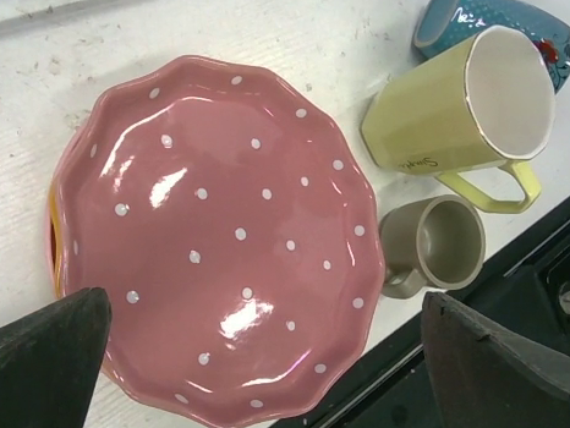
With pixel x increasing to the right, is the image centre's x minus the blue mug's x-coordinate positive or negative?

negative

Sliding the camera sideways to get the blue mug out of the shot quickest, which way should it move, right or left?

left

